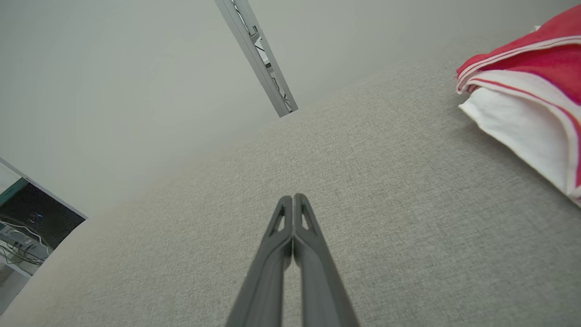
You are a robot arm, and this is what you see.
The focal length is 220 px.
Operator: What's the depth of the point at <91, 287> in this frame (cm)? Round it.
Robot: Roughly 28 centimeters.
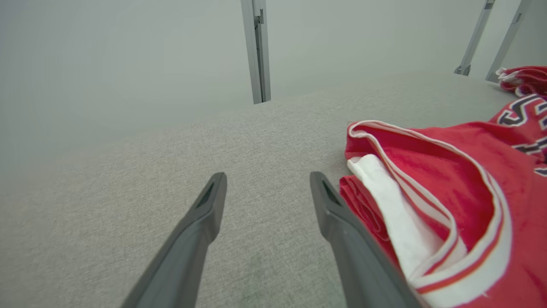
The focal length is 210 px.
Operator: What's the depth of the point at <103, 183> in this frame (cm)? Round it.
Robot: Roughly 23 centimeters.
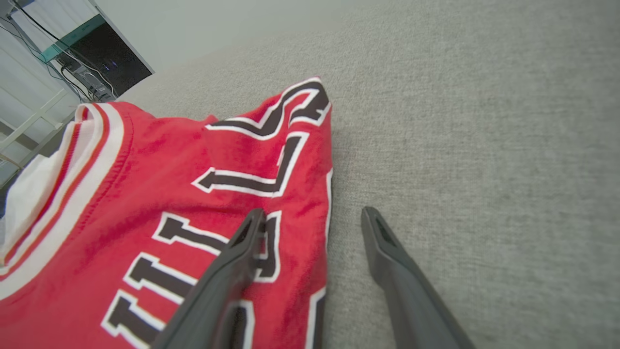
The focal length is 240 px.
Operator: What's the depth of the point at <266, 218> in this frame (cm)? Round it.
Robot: Roughly 9 centimeters.
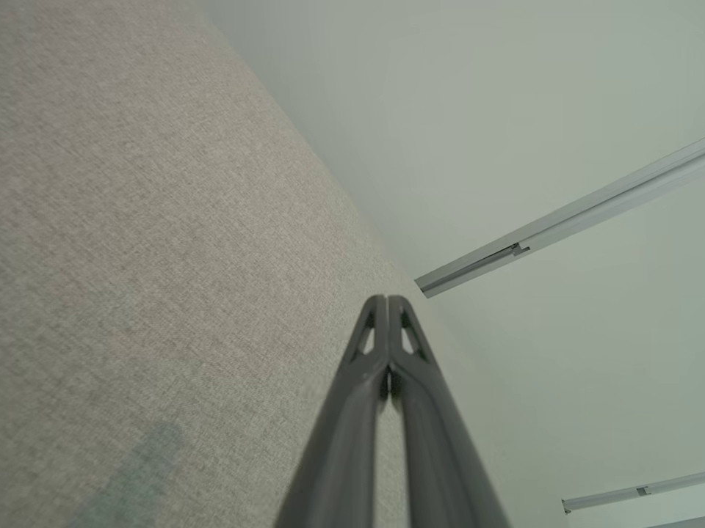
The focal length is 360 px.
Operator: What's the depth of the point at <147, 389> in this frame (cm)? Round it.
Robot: Roughly 15 centimeters.
